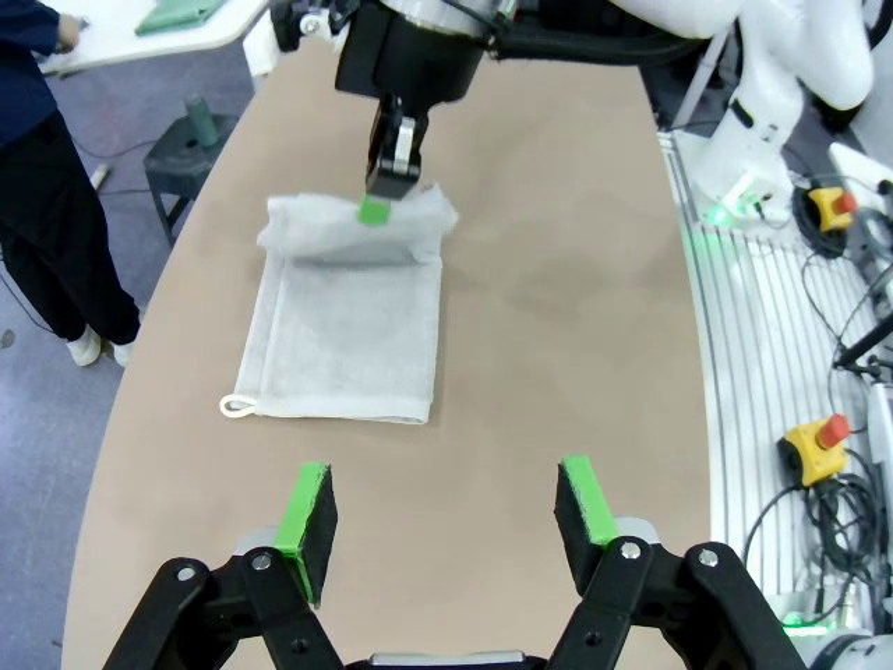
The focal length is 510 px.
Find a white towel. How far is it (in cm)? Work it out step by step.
Location: (342, 335)
Opposite edges: (258, 291), (438, 316)
Apparent size = √((438 − 258)² + (316 − 291)²) = 182 px
Actual size ≈ 19.0 cm
Distance from the camera = focal length × actual size ÷ apparent size = 510 × 19.0 ÷ 182 = 53.2 cm
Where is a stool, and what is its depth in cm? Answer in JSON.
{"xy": [177, 164], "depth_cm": 121.3}
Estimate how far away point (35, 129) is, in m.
0.68
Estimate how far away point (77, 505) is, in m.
1.19
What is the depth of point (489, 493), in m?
0.42
